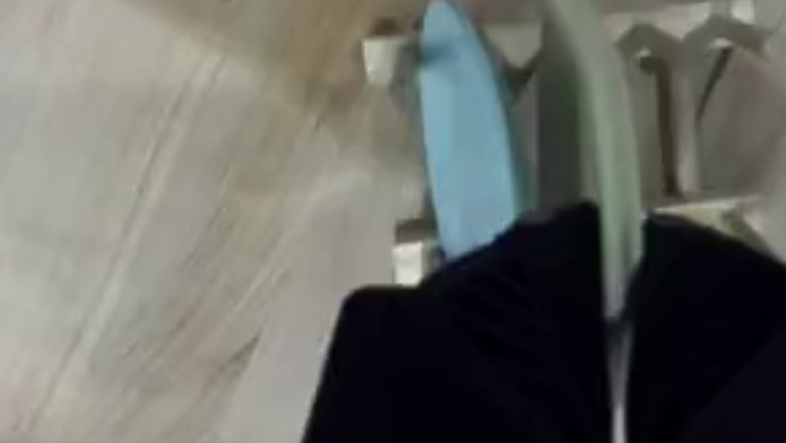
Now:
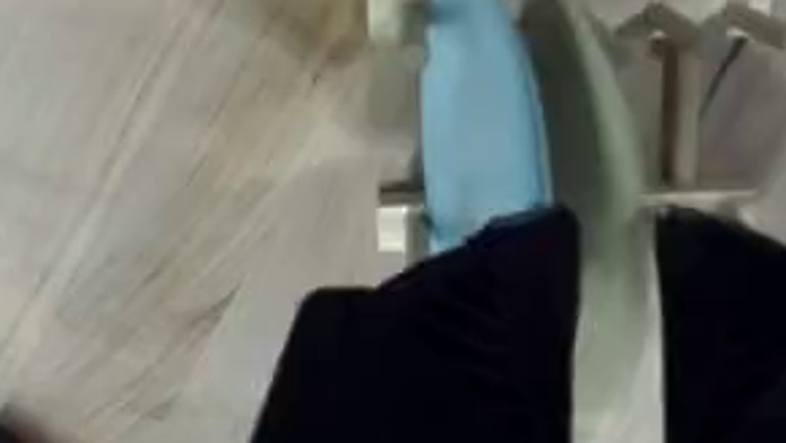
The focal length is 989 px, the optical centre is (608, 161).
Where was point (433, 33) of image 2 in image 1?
[424, 75]
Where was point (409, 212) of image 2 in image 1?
[424, 247]
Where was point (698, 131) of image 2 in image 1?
[696, 141]
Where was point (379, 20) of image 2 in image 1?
[375, 64]
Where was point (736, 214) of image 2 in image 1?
[736, 221]
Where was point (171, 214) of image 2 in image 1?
[192, 265]
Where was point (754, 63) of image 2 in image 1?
[745, 70]
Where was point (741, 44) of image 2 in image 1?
[728, 54]
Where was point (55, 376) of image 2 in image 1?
[95, 430]
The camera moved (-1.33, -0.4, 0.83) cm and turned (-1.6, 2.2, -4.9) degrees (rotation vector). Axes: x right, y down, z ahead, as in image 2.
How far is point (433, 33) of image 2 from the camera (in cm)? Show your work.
Same point in image 1: (424, 75)
Lens distortion: small
With the camera's turn undone = (424, 75) rotated by (1.6, -2.2, 4.9) degrees = (393, 29)
Shift in x = 393 - 433 = -40 px
Pixels from centre = 393 - 608 = -215 px
Depth = (focal length * move right - pixels from centre * move ahead) / shift = (989 * (-1.33) - (-215) * 0.83) / (-40) = (-1315.37 - (-178.45)) / (-40) = -1136.92 / (-40) = 28.4 cm
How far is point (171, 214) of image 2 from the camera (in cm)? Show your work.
Same point in image 1: (192, 265)
Lens distortion: small
With the camera's turn undone = (192, 265) rotated by (1.6, -2.2, 4.9) degrees = (141, 201)
Shift in x = 141 - 171 = -30 px
Pixels from centre = 141 - 608 = -467 px
Depth = (focal length * move right - pixels from centre * move ahead) / shift = (989 * (-1.33) - (-467) * 0.83) / (-30) = (-1315.37 - (-387.61)) / (-30) = -927.76 / (-30) = 30.9 cm
